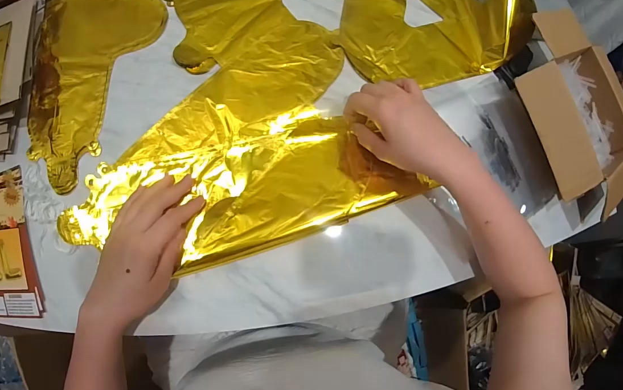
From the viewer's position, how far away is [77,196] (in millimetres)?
335

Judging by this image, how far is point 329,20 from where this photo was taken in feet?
1.443

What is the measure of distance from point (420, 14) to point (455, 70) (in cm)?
10.7

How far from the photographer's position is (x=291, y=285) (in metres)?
0.377

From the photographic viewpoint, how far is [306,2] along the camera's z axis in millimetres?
439

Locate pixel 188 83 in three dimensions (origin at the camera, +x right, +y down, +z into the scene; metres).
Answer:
(-0.149, -0.129, 0.387)

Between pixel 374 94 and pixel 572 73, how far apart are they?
40.3cm

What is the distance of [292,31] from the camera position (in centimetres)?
42.5

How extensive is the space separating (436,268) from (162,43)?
447 millimetres

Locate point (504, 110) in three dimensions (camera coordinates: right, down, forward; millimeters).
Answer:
(299, -122, 472)

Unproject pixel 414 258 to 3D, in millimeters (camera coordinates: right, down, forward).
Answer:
(125, 80, 414)

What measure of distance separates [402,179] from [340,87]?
140 millimetres

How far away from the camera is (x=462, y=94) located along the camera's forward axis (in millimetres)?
461

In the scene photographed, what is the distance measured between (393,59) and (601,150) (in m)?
0.417

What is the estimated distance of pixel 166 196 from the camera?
345mm

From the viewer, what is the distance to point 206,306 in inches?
14.06

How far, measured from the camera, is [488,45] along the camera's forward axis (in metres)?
0.473
